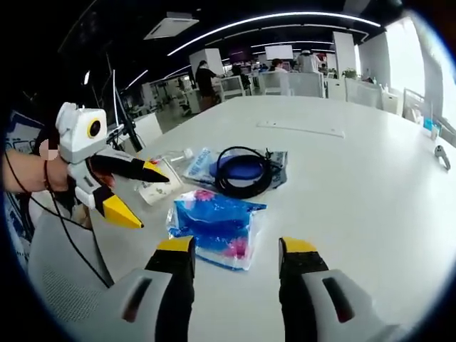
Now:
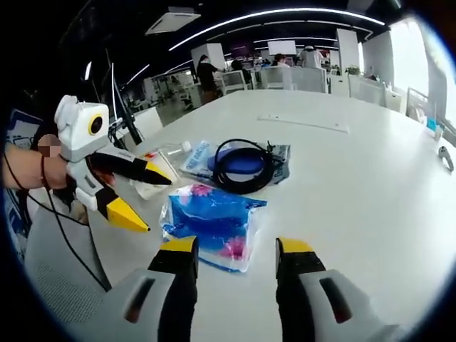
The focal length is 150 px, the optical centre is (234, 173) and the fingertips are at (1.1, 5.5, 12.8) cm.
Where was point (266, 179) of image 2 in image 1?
[265, 184]
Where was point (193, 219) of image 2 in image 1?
[198, 222]
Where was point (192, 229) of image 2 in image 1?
[196, 232]
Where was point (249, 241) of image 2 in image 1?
[251, 242]
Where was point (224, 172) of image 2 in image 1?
[225, 178]
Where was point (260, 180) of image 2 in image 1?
[259, 185]
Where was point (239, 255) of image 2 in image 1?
[242, 254]
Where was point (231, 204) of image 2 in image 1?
[234, 208]
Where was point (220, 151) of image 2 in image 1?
[221, 158]
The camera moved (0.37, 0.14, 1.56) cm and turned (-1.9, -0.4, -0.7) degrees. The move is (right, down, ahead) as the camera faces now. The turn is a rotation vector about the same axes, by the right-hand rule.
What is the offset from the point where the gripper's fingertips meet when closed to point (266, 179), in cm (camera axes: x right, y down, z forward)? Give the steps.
In image 1: (265, 184)
Lens distortion: small
Without the rotation = (265, 184) rotated by (1.9, 0.4, 0.7) degrees = (266, 179)
Disparity in x = 266 - 266 = 0 px, too small to triangulate
Depth ≈ 23.7 cm
Right of the camera = (x - centre x) · depth / focal length = (266 - 234) · 23.7 / 150 = 5.1 cm
Down from the camera = (y - centre y) · depth / focal length = (179 - 173) · 23.7 / 150 = 0.9 cm
Offset = (right, down, depth) - fingertips = (5.1, 0.9, 23.7) - (1.1, 5.5, 12.8) = (4.0, -4.6, 10.9) cm
Between the fingers? no
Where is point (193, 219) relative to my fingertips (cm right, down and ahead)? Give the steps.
In image 1: (198, 222)
Lens distortion: small
Without the rotation = (198, 222) rotated by (1.9, 0.4, 0.7) degrees = (199, 216)
Disparity in x = 199 - 193 = 6 px, too small to triangulate
Depth ≈ 18.7 cm
Right of the camera ≈ -5.4 cm
Down from the camera ≈ 6.0 cm
Offset = (right, down, depth) - fingertips = (-5.4, 6.0, 18.7) - (1.1, 5.5, 12.8) = (-6.5, 0.5, 5.9) cm
Between the fingers? no
